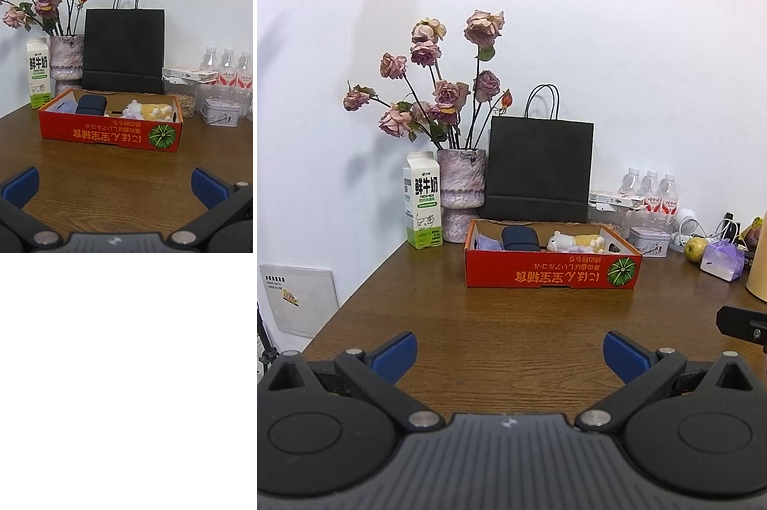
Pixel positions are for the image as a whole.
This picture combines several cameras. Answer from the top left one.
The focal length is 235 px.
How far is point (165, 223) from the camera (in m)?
0.30
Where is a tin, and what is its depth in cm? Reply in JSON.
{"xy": [221, 112], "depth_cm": 64.0}
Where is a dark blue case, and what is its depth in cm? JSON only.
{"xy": [91, 105], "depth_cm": 58.5}
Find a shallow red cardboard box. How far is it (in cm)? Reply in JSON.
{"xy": [109, 135], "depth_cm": 51.4}
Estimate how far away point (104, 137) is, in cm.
51.7
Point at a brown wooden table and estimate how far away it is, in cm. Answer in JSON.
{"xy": [115, 170], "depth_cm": 43.2}
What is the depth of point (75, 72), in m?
0.75
